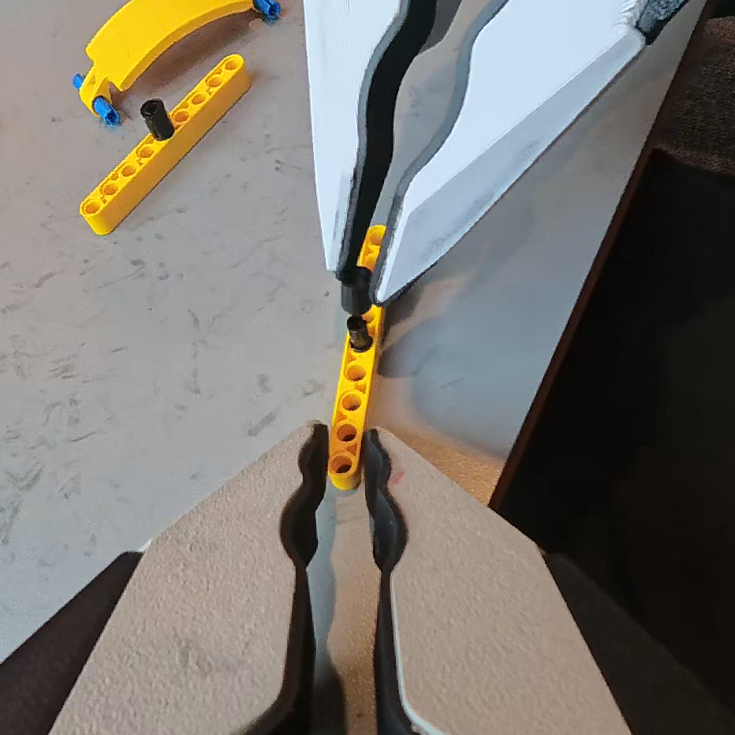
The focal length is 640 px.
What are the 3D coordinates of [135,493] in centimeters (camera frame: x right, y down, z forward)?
(-5.9, 3.4, 15.5)

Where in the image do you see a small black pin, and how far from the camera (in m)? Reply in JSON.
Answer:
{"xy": [355, 295], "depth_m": 0.152}

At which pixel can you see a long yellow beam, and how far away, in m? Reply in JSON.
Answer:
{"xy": [355, 385], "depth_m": 0.155}

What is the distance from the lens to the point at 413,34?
131 millimetres

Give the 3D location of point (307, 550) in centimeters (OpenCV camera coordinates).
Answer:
(-1.1, 3.3, 10.7)

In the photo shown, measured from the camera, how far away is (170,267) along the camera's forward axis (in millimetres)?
192

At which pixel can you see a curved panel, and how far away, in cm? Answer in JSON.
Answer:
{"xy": [162, 20], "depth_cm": 22.3}

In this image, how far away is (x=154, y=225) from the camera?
0.201m

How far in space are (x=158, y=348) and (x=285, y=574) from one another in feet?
0.351

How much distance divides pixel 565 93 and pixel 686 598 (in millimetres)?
165

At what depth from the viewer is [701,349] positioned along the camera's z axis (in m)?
0.235

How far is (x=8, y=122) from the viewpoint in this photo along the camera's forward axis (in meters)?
0.234

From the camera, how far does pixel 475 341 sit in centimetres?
16.7

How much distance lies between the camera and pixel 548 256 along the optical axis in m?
0.177

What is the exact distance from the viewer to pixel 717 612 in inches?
7.83
